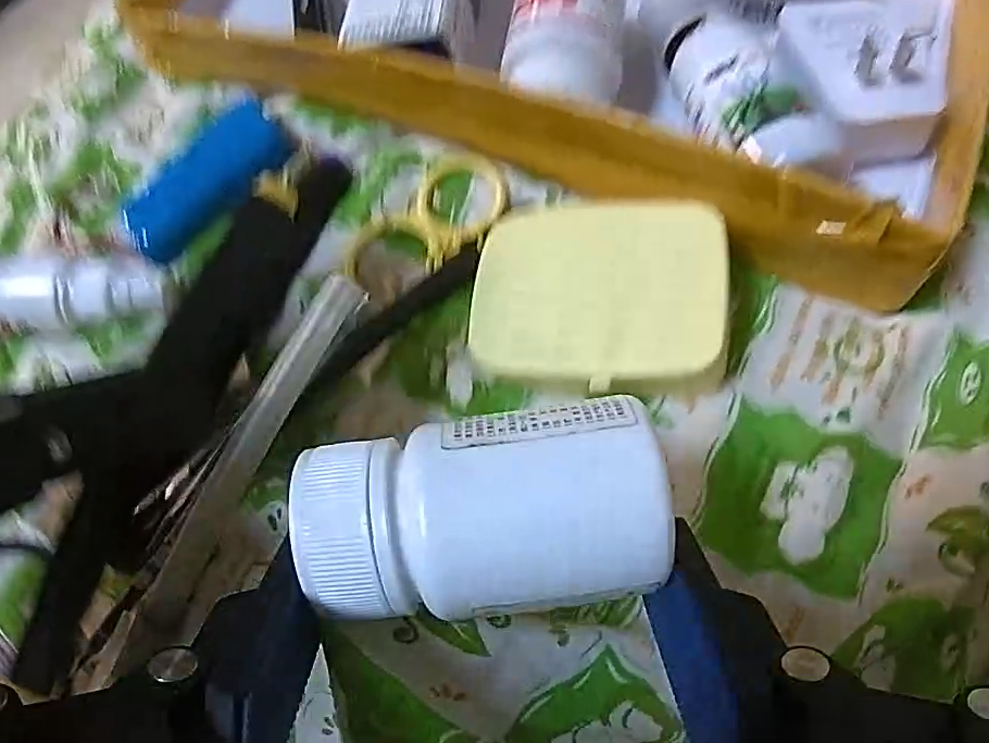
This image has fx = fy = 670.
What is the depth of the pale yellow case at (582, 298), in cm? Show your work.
Actual size: about 6.1 cm
Endpoints: (472, 301), (727, 295)
Size in pixels = sqrt((727 - 472)^2 + (301 - 295)^2) = 255 px
Distance = focal length * actual size / size in pixels = 670 * 6.1 / 255 = 16.0 cm
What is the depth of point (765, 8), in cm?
17.4
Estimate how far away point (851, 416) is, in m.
0.138
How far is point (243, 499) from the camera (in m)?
0.162
